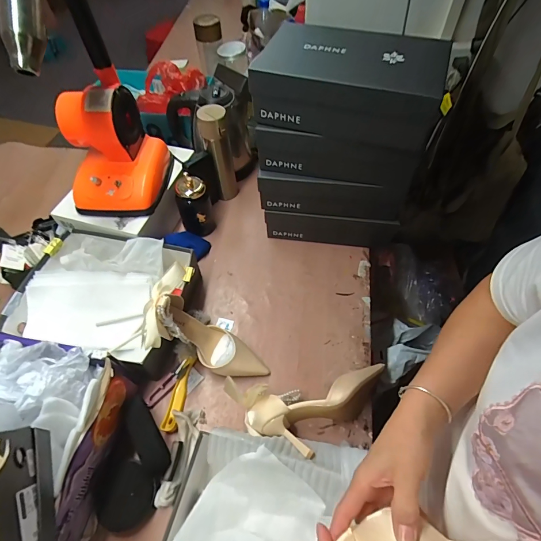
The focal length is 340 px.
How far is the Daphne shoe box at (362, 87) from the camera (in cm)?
59.4
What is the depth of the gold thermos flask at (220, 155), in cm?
84.4
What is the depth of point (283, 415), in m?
0.542
